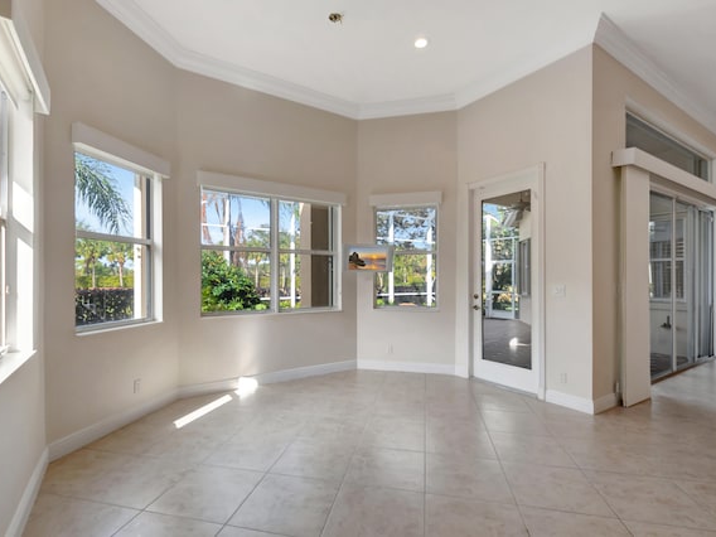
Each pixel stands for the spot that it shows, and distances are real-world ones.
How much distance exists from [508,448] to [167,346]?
3.13 metres

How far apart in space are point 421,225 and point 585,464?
3132 millimetres

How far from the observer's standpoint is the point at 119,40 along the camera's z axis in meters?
3.09

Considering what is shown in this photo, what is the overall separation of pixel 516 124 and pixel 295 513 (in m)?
4.12

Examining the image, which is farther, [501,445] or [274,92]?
[274,92]

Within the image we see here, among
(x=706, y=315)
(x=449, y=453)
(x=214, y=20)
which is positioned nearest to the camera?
(x=449, y=453)

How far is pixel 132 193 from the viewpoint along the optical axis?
132 inches

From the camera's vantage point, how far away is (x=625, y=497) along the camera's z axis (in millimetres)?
2228

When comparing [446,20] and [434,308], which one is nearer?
[446,20]

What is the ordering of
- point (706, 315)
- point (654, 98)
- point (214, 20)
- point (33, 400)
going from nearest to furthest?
point (33, 400)
point (214, 20)
point (654, 98)
point (706, 315)

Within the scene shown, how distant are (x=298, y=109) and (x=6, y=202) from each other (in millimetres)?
3296

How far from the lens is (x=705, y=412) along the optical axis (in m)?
3.64

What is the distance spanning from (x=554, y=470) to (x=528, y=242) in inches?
93.0

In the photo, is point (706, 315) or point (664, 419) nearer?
point (664, 419)

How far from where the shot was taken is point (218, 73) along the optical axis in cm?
402

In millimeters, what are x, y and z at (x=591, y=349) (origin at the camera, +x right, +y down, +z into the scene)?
(2127, 741, 3531)

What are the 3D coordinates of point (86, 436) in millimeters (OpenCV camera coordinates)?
(-2037, 1260, 2755)

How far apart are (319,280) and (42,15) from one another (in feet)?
11.4

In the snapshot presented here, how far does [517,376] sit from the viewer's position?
13.8 ft

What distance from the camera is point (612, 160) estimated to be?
3.71 metres

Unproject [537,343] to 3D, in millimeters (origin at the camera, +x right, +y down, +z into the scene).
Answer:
(1844, 772, 3966)

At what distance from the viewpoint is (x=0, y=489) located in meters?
1.63

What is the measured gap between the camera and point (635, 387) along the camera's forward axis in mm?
3818
